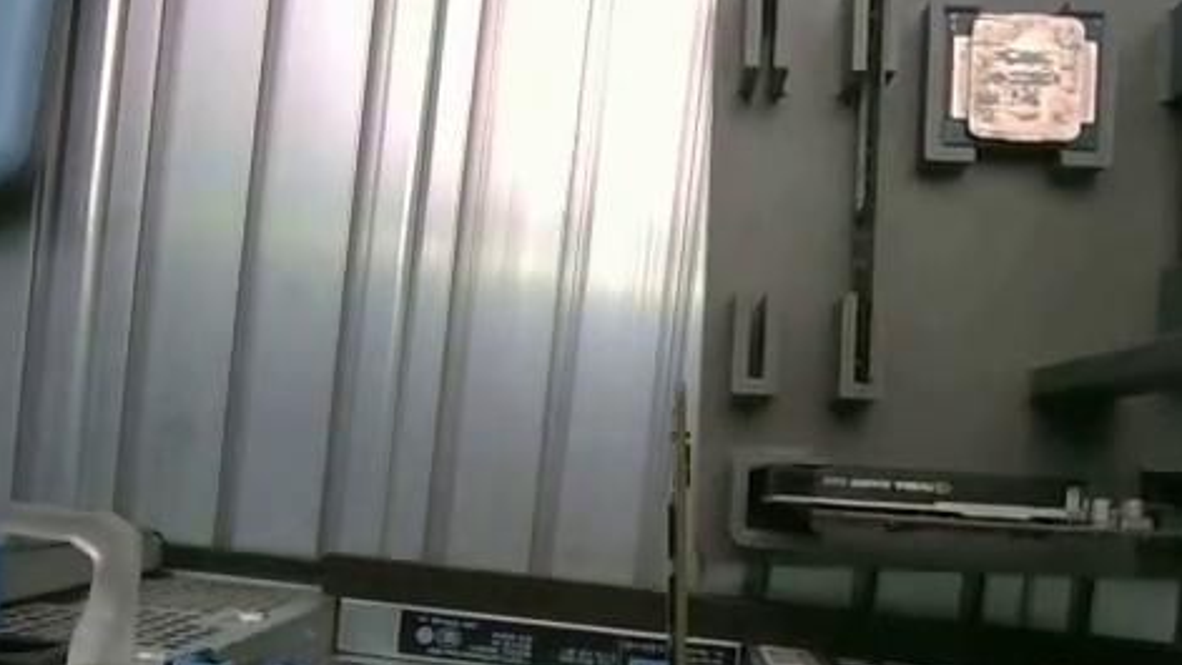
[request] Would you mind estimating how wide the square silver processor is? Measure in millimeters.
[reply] 48 mm
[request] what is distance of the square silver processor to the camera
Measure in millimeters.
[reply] 333 mm
